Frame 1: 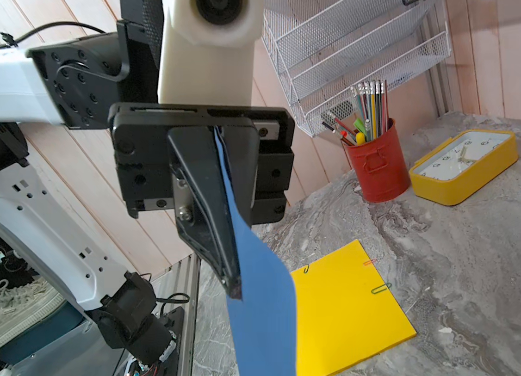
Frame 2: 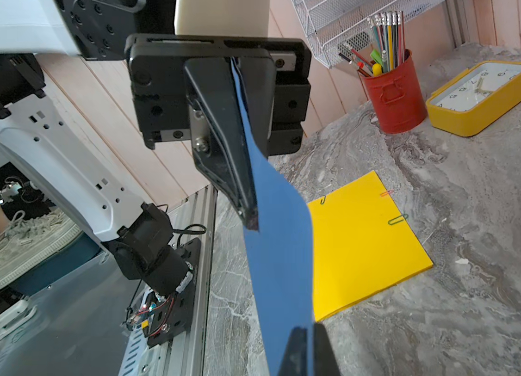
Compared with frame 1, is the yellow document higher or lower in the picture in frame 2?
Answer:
higher
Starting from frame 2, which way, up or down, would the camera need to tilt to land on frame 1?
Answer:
up
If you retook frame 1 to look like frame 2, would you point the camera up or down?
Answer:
down
